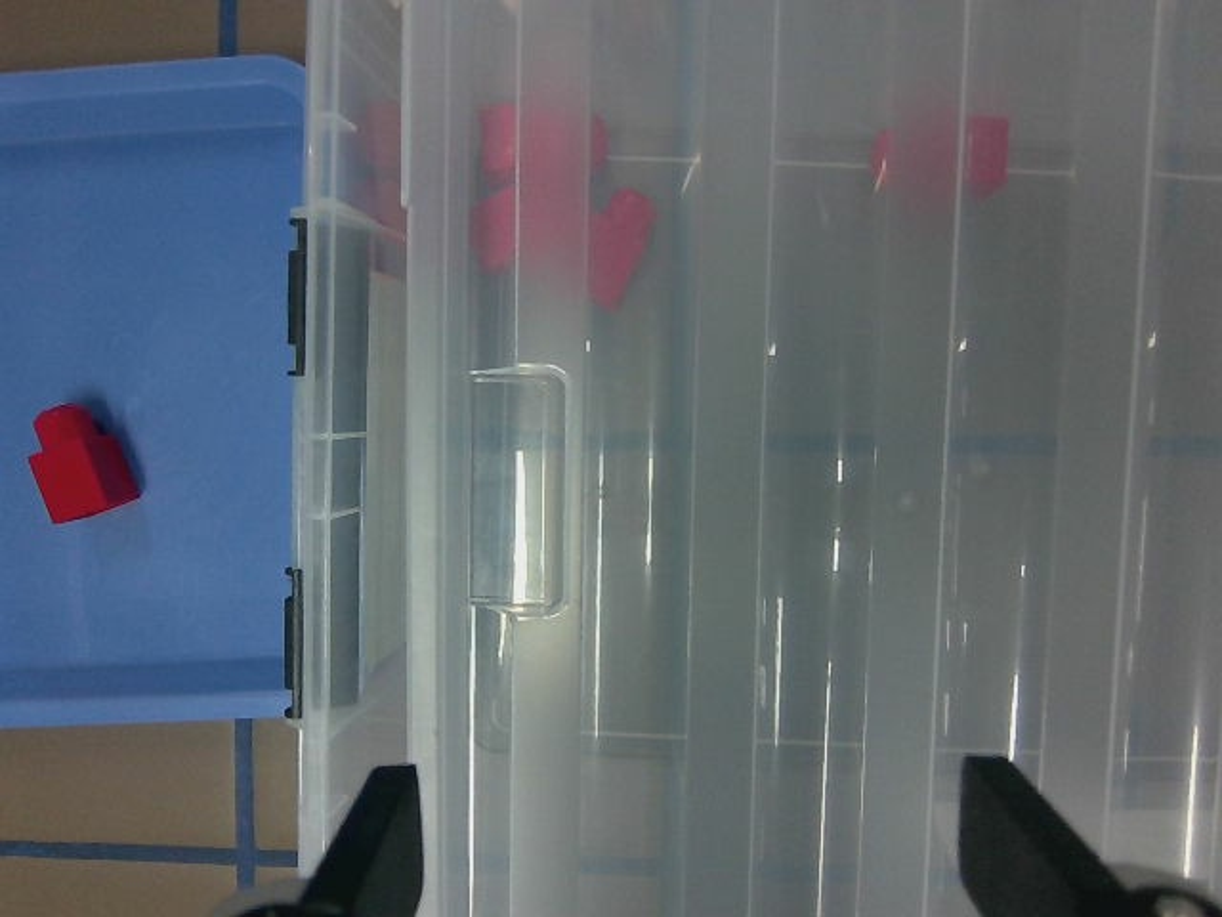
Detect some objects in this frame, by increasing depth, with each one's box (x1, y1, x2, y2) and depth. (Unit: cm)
1. red block: [29, 405, 139, 523], 45.6 cm
2. blue plastic tray: [0, 57, 304, 726], 47.5 cm

